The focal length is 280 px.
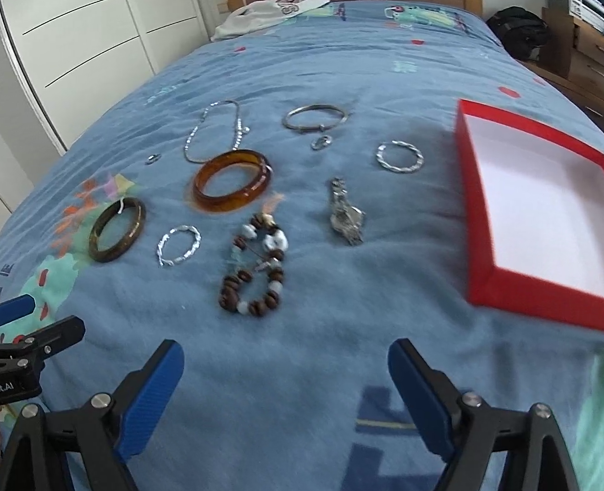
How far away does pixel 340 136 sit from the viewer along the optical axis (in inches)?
10.07

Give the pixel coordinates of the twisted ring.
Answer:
(399, 156)

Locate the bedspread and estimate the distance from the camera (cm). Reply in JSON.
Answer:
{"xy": [290, 367], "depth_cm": 13.6}

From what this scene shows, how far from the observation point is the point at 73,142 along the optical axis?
83.0 cm

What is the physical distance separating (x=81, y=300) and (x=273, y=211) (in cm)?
18.8

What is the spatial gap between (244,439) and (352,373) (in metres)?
0.07

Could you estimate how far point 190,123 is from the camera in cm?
34.5

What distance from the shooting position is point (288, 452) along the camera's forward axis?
0.360 feet

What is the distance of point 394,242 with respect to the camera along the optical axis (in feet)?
0.57

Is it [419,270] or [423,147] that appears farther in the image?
[423,147]

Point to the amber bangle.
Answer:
(230, 179)

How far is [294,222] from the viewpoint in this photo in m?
0.20

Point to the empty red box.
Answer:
(556, 302)

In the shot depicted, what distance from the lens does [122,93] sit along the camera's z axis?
1020mm

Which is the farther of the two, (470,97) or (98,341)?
(470,97)

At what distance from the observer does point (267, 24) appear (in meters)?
1.02

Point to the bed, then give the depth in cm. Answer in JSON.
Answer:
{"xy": [336, 389], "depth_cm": 12.6}

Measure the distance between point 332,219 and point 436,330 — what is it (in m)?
0.10

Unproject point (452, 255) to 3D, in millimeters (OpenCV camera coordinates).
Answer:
(95, 5, 159)

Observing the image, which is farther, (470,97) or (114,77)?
(114,77)

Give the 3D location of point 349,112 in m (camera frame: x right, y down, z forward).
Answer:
(0.054, -0.150, 0.289)

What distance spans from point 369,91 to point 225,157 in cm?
21.1

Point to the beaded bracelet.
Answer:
(254, 270)
